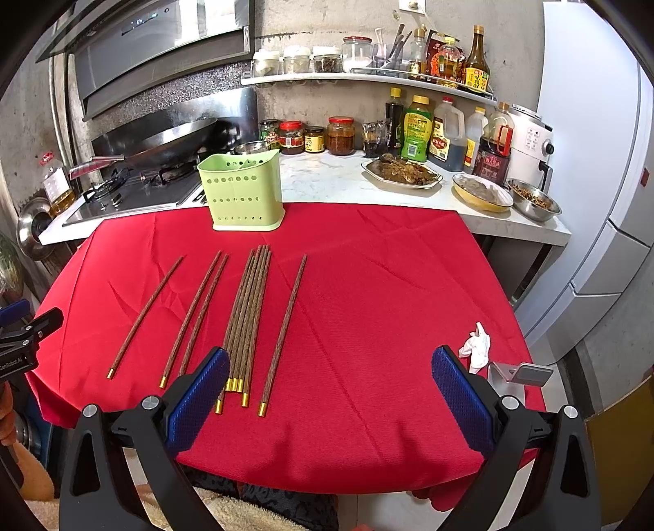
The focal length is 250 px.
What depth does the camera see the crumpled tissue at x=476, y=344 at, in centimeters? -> 25.7 cm
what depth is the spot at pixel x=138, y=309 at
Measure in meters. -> 0.316 m
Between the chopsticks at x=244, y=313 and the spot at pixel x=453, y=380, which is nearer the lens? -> the spot at pixel x=453, y=380
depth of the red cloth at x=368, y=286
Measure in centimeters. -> 35.9 cm
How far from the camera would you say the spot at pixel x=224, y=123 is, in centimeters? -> 74.7 cm
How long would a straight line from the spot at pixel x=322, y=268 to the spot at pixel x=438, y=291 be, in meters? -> 0.179 m
